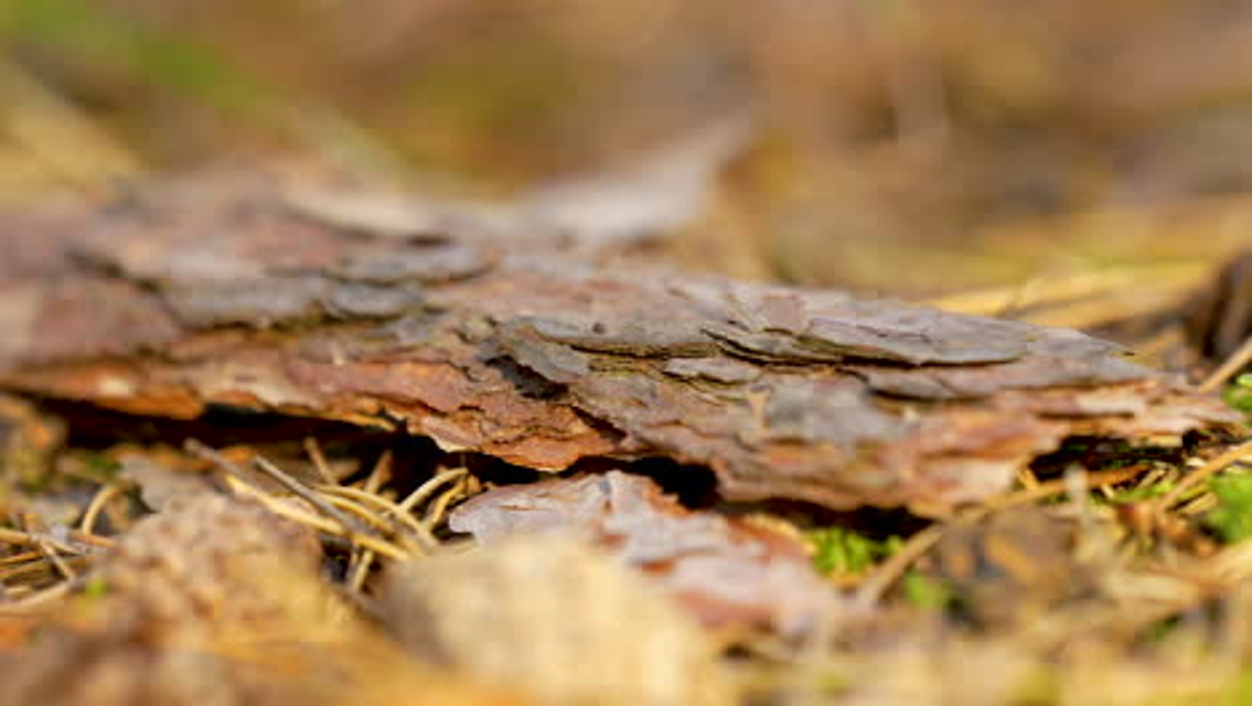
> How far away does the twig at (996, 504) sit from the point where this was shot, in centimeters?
15.9 centimeters.
